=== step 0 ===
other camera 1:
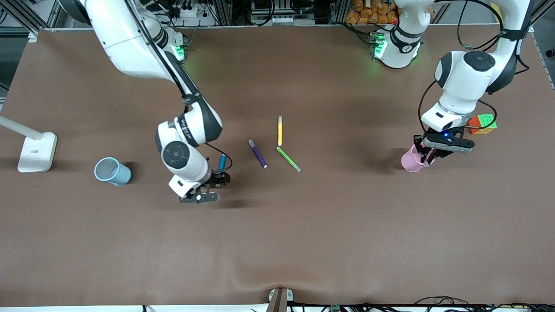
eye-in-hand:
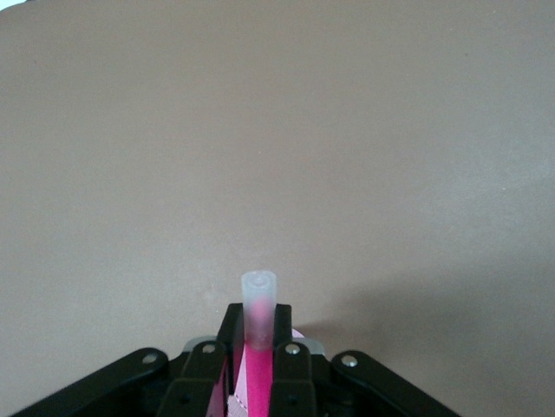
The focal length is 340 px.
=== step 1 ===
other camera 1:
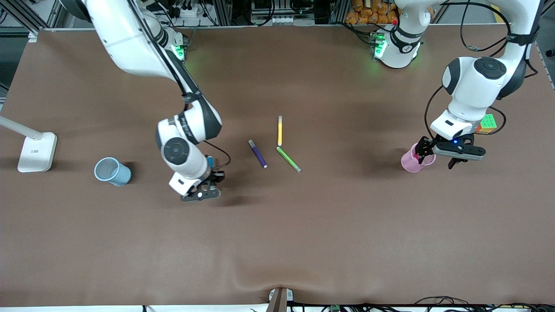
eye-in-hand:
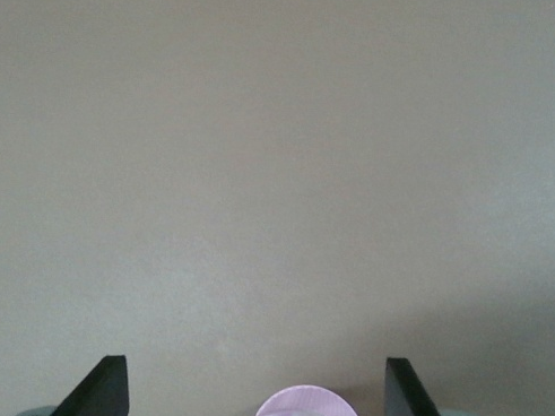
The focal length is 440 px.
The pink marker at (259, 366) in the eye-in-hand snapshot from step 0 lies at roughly 158 mm from the camera.
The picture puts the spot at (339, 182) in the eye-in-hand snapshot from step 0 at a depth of 332 mm.
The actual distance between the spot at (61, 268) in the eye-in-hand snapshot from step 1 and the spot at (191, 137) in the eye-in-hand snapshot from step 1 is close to 149 mm.
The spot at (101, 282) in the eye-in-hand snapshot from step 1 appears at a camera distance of 347 mm.
